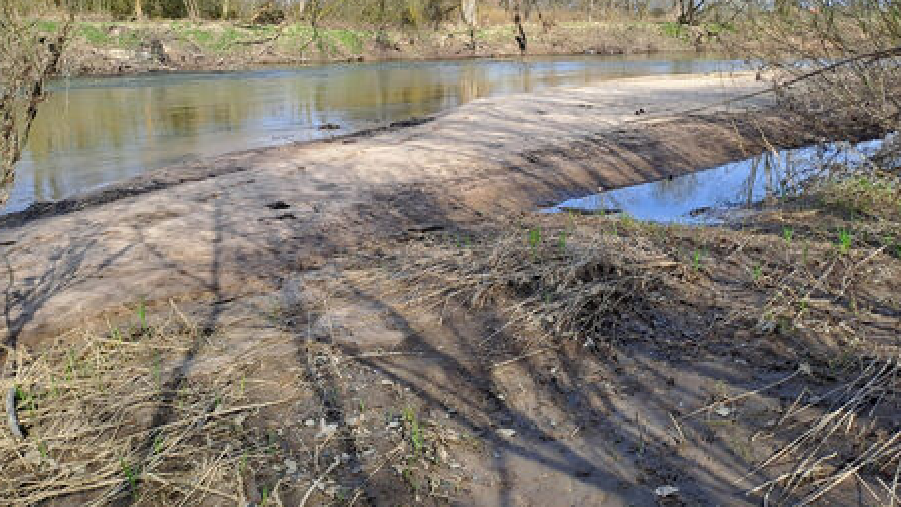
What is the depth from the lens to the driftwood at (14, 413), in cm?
285.7
